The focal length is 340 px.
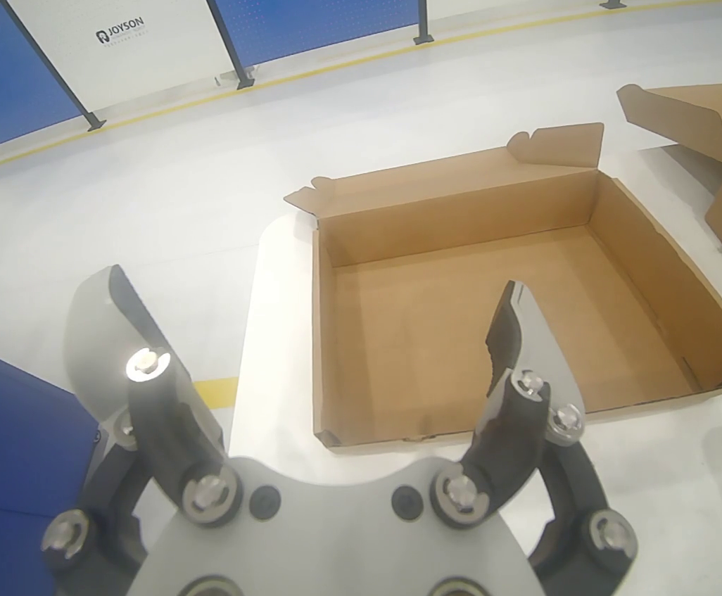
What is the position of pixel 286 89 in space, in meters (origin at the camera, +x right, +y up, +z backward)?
(-0.602, 1.696, -2.563)

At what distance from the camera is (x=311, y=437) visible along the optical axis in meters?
0.31

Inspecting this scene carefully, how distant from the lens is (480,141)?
1736 mm

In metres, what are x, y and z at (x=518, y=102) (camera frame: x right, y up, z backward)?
(0.918, 1.133, -1.880)

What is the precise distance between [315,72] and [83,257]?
89.05 inches

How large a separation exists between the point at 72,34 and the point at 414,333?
383.9 centimetres

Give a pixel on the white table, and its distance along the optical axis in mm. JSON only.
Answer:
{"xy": [678, 497], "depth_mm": 243}

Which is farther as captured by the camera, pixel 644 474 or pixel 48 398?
pixel 48 398

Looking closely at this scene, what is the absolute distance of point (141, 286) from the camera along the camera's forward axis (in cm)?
155.6

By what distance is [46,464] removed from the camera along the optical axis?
85.9 centimetres

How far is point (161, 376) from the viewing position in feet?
0.24

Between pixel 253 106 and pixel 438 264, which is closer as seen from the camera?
pixel 438 264

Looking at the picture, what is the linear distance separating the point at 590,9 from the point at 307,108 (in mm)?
2499

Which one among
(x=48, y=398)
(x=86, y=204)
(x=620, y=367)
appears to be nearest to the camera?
(x=620, y=367)

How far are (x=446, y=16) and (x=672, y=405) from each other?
10.902 feet

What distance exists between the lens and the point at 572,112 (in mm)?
1743

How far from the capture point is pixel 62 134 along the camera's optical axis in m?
2.98

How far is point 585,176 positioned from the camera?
352mm
